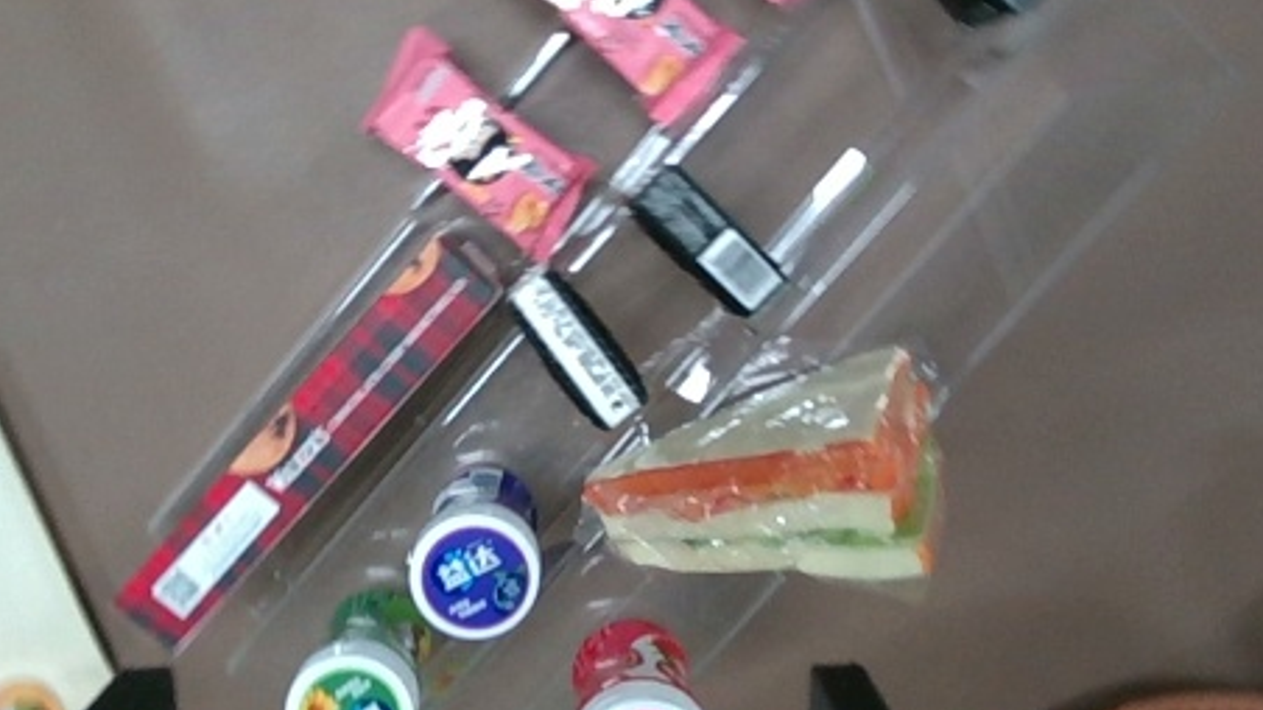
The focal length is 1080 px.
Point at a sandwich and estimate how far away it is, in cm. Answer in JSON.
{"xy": [780, 471], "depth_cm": 39.1}
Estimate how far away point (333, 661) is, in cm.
45.3
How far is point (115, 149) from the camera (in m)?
0.60
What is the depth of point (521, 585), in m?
0.45
